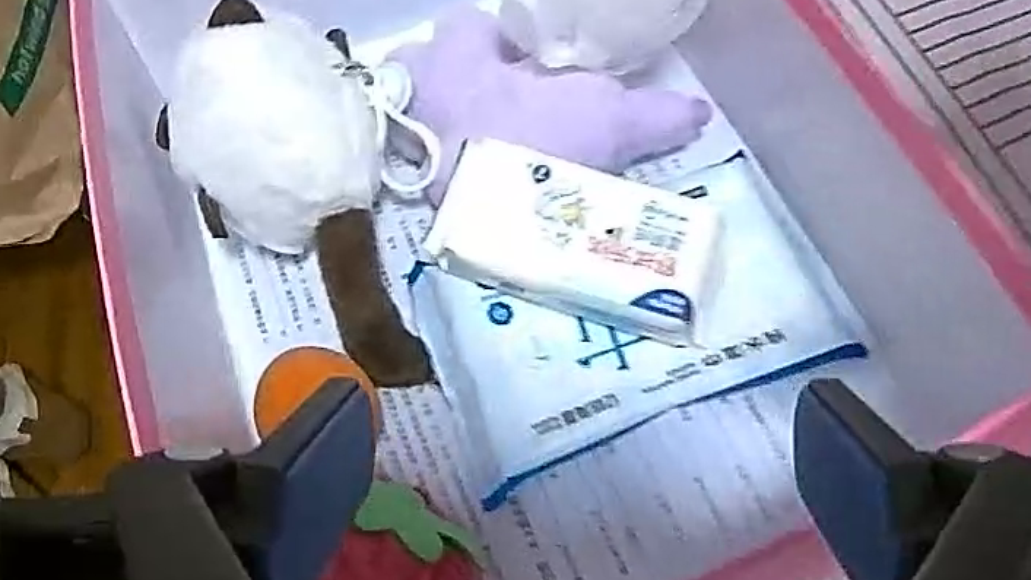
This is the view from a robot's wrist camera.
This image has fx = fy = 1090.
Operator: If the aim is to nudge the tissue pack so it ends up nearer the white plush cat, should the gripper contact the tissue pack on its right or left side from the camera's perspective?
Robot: Right.
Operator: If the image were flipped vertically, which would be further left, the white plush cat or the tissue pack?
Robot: The white plush cat.
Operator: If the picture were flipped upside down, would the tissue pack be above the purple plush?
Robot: Yes.
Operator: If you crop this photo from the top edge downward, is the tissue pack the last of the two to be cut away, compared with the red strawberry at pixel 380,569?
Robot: No.
